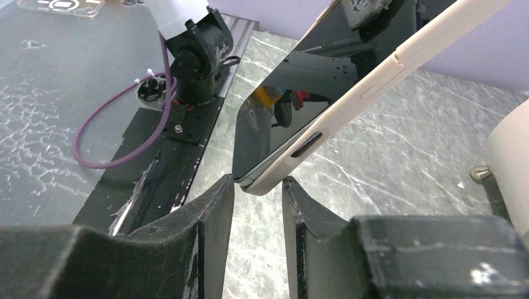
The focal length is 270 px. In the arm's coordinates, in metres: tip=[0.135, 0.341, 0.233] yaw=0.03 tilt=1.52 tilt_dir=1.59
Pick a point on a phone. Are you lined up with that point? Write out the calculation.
Phone: at (370, 40)
Where the gripper would land if it went straight down: (258, 182)
Offset right in the image ≈ 0.035 m
Offset up in the image ≈ 0.023 m
Image right, in the arm's axes = (cos(yaw), sin(yaw)) = (cos(0.03), sin(0.03)) = (1.000, 0.030)
Image up, in the arm's axes = (-sin(yaw), cos(yaw)) = (-0.030, 1.000)
Move = offset right × image right + offset up × image up = 0.035 × (1.000, 0.030) + 0.023 × (-0.030, 1.000) = (0.034, 0.024) m
Goal = tip + move = (0.135, 0.341) + (0.034, 0.024) = (0.169, 0.365) m
Length of the move = √(0.034² + 0.024²) = 0.042 m
Lined up (within 0.02 m)? 0.042 ≥ 0.02, so no
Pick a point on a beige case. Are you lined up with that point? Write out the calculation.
Beige case: at (465, 15)
Where the gripper would land if it went straight down: (258, 182)
Offset right in the image ≈ 0.052 m
Offset up in the image ≈ 0.007 m
Image right, in the arm's axes = (cos(yaw), sin(yaw)) = (cos(0.03), sin(0.03)) = (1.000, 0.030)
Image up, in the arm's axes = (-sin(yaw), cos(yaw)) = (-0.030, 1.000)
Move = offset right × image right + offset up × image up = 0.052 × (1.000, 0.030) + 0.007 × (-0.030, 1.000) = (0.052, 0.009) m
Goal = tip + move = (0.135, 0.341) + (0.052, 0.009) = (0.187, 0.350) m
Length of the move = √(0.052² + 0.009²) = 0.053 m
Lined up (within 0.02 m)? 0.053 ≥ 0.02, so no
